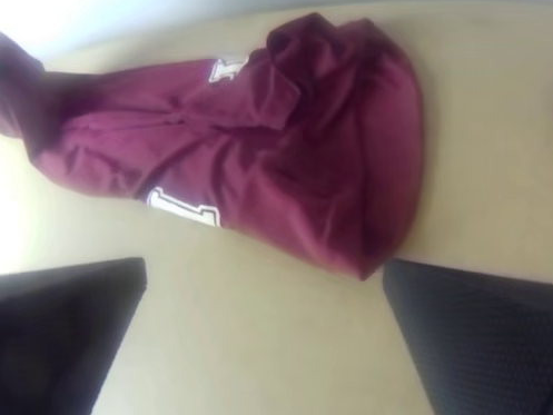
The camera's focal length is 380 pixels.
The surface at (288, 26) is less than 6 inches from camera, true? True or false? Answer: false
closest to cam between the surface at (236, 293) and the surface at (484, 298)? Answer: Closer: the surface at (484, 298)
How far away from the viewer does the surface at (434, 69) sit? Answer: I'd estimate 13.0 inches.
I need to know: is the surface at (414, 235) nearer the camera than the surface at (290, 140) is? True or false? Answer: true
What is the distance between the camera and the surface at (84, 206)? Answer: Around 16.5 inches.
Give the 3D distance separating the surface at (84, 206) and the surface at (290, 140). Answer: It comes to 10.5 inches.
